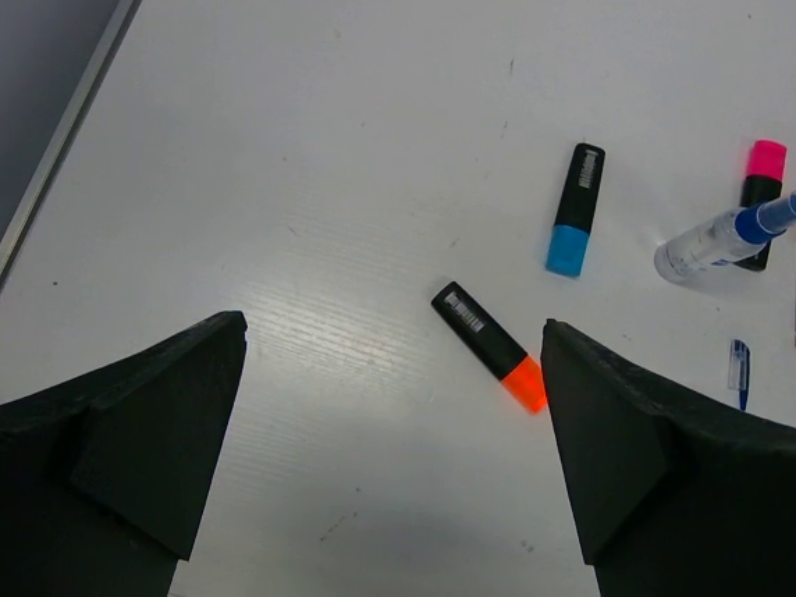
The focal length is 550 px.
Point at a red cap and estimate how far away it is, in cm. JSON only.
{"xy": [768, 155], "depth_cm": 42.5}
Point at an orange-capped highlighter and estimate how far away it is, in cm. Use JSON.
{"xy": [497, 349], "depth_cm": 37.1}
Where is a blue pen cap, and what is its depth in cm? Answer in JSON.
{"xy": [568, 248], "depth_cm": 39.3}
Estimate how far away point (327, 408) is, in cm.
36.7
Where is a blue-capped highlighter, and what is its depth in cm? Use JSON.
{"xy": [576, 208], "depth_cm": 40.1}
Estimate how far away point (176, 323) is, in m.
0.371
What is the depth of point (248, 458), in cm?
35.5
